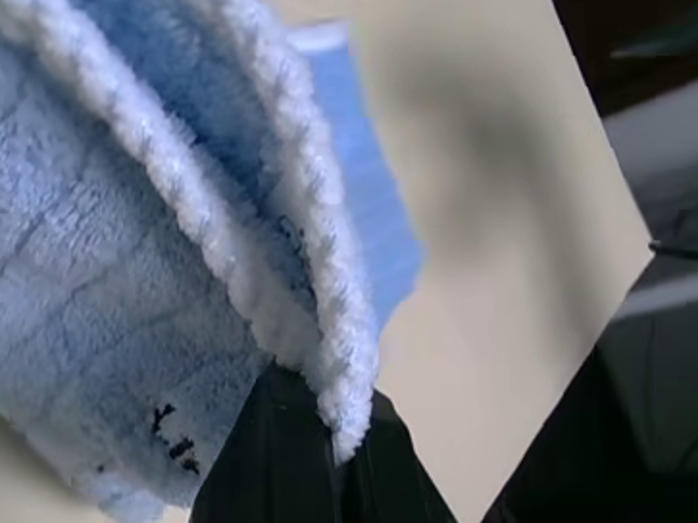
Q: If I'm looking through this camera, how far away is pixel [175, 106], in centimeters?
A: It's about 11.8 cm away.
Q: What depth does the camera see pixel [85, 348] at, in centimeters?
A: I'd estimate 14.5 cm.
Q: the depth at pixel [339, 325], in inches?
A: Looks like 4.2 in.
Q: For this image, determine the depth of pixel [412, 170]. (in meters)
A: About 0.413 m from the camera.
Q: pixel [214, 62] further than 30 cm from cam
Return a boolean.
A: False
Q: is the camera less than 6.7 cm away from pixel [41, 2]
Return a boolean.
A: False
